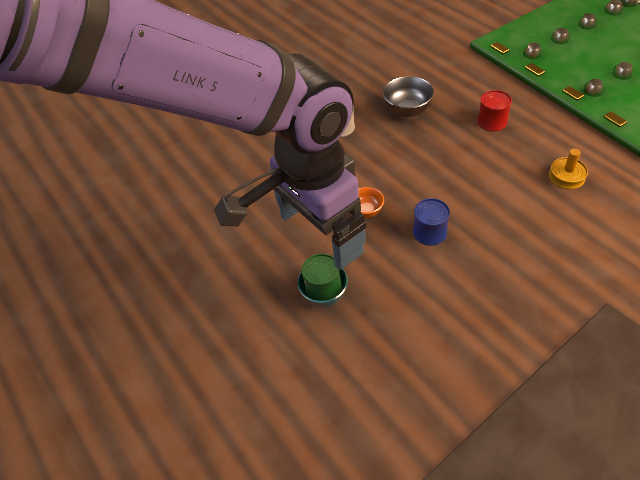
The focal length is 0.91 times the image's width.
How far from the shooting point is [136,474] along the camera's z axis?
0.71 meters

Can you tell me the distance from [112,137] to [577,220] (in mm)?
827

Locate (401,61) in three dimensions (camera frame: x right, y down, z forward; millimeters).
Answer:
(163, -357, 1176)

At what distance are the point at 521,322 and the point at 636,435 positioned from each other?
187 millimetres

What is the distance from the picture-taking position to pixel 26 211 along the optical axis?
100.7cm

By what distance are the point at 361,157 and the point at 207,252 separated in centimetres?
31.2

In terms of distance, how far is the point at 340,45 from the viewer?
1.23m

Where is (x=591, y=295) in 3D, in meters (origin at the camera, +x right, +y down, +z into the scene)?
(0.374, 0.076, 0.811)

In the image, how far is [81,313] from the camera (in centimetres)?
86.6

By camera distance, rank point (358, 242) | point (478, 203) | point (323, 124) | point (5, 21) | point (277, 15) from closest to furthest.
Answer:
point (5, 21), point (323, 124), point (358, 242), point (478, 203), point (277, 15)

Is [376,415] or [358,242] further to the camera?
[376,415]

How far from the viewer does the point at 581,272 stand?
0.83m

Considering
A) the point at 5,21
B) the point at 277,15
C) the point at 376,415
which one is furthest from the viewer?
the point at 277,15

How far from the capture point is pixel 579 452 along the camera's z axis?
26.66 inches

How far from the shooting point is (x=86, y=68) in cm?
37.3

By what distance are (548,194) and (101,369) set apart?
28.19 inches

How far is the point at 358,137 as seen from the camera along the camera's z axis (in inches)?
41.31

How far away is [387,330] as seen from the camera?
805 millimetres

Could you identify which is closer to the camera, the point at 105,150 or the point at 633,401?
the point at 633,401

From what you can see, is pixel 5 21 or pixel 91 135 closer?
pixel 5 21

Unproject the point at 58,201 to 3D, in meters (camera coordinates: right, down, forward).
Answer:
(-0.451, -0.066, 1.015)

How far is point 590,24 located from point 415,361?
0.80 meters

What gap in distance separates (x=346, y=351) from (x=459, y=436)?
0.18 meters
